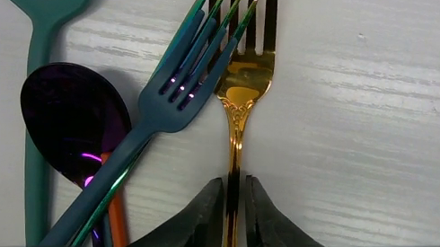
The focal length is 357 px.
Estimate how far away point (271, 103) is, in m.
0.146
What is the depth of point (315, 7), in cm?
14.0
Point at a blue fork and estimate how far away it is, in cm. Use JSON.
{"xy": [178, 97], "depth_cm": 14.0}
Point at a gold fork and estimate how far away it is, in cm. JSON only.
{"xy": [243, 73], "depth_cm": 14.1}
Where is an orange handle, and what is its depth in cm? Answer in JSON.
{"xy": [117, 218], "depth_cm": 15.1}
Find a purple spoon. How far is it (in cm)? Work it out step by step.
Position in the image: (69, 114)
Edge pixels: (25, 80), (113, 149)
Size in pixels = sqrt((113 - 25)^2 + (149 - 80)^2) = 112 px
True size: about 4.1 cm
Distance from the camera = focal length * true size / size in pixels = 357 * 4.1 / 112 = 13.1 cm
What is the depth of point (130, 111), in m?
0.146
